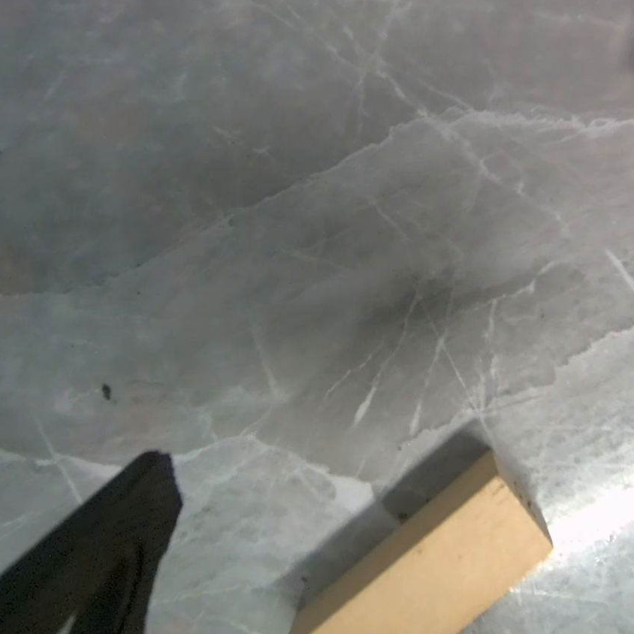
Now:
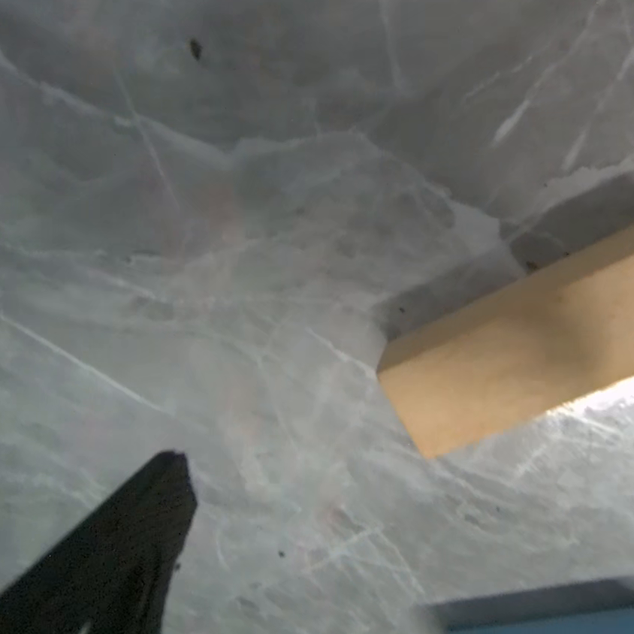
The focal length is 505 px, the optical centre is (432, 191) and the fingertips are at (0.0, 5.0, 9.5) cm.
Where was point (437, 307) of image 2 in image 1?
[333, 570]
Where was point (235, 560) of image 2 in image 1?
out of view
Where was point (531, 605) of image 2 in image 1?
out of view
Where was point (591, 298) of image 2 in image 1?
[442, 546]
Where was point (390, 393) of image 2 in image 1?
out of view
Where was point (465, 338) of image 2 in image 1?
[353, 604]
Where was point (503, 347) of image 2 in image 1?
[386, 602]
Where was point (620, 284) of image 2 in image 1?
[460, 529]
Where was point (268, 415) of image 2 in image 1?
out of view
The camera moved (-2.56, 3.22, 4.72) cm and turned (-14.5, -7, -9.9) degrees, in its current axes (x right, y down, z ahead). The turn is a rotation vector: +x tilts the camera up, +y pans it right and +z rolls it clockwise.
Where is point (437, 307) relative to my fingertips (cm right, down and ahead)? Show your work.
In image 1: (333, 570)
Lens distortion: small
Without the rotation = (333, 570) rotated by (14.5, 7, 9.9) degrees = (361, 381)
Parallax in x = 361 - 437 = -76 px
Pixels from centre = 361 - 432 = -71 px
Depth = (focal length × move right - pixels from centre × move ahead) / parallax = (505 × (-2.56) - (-71) × 4.72) / (-76) = (-1292.8 - (-335.12)) / (-76) = -957.68 / (-76) = 12.6 cm
Right of the camera ≈ 0.1 cm
Down from the camera ≈ 2.7 cm
From the fingertips = (right, down, depth) - fingertips = (0.1, 2.7, 12.6) - (0.0, 5.0, 9.5) = (0.1, -2.3, 3.1) cm
If I closed now, would that point be between the fingertips? no
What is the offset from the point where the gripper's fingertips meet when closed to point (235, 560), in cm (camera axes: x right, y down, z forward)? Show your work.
In image 1: out of view, so can't triangulate
Estimated depth ≈ 15.9 cm
Right of the camera ≈ -6.2 cm
Down from the camera ≈ 10.9 cm
From the fingertips = (right, down, depth) - fingertips = (-6.2, 10.9, 15.9) - (0.0, 5.0, 9.5) = (-6.2, 5.9, 6.4) cm
If I closed now, would that point be between the fingertips? no
